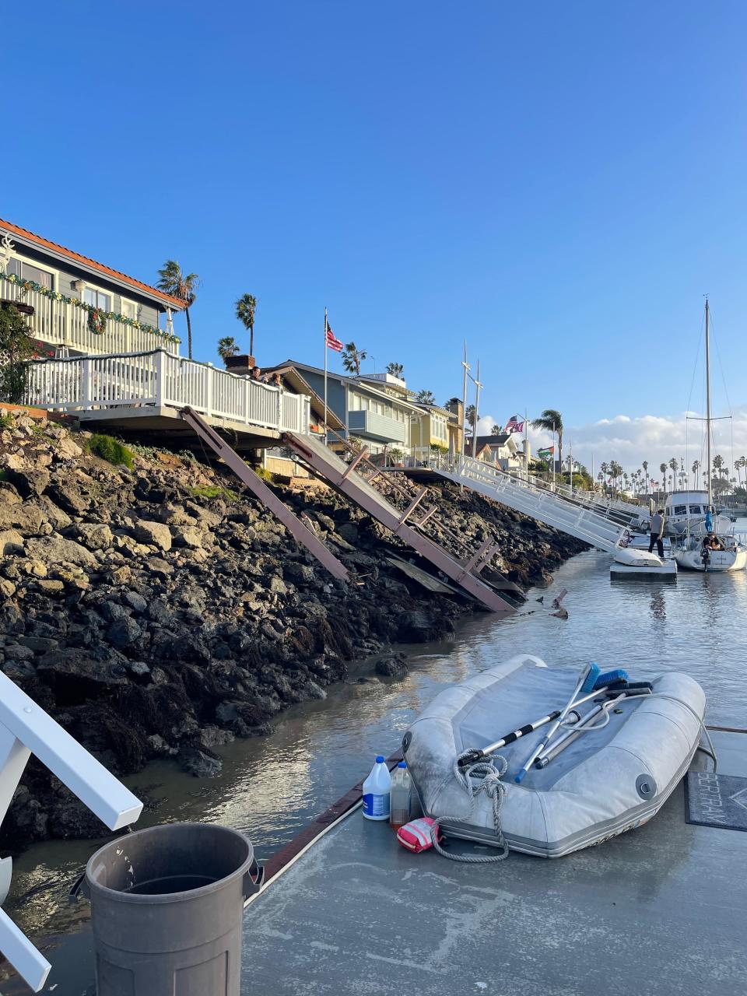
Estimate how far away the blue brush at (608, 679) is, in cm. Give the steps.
Opposite edges: (594, 681), (629, 678)
Real span across the view ≈ 33.8 cm
Apparent span = √((629 − 594)² + (681 − 678)²) = 35 px
Focal length ≈ 730 px
Depth = focal length × real span ÷ apparent span = 730 × 33.8 ÷ 35 = 705.0 cm
